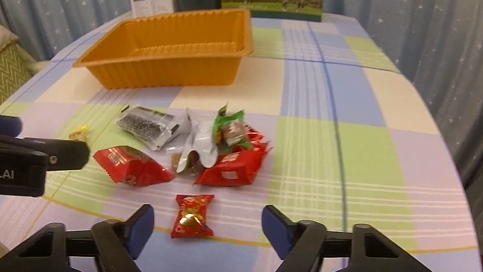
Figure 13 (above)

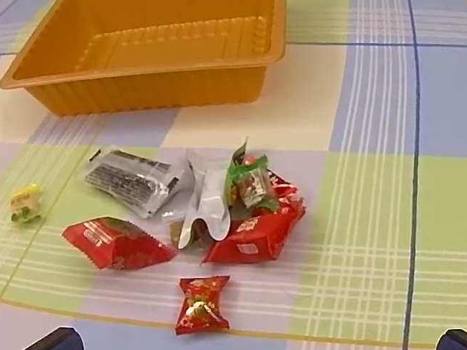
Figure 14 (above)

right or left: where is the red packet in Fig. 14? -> Left
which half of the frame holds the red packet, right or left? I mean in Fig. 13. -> Left
